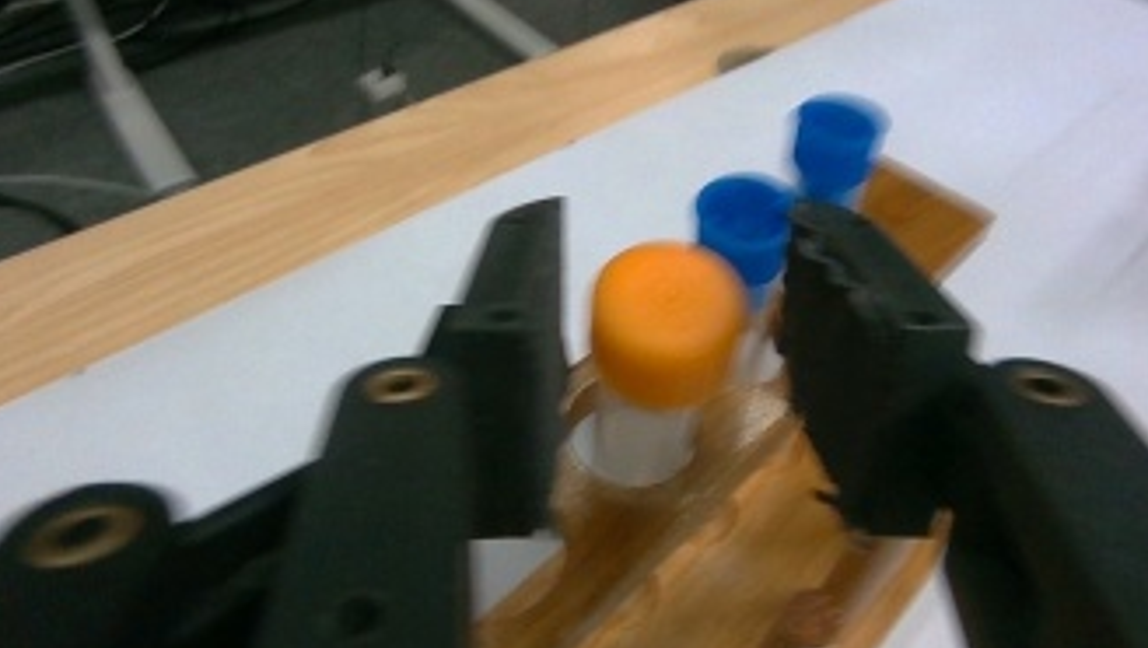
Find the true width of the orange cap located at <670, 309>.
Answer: 17 millimetres
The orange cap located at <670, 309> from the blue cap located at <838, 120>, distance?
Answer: 71 millimetres
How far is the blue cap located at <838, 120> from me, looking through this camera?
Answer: 138 millimetres
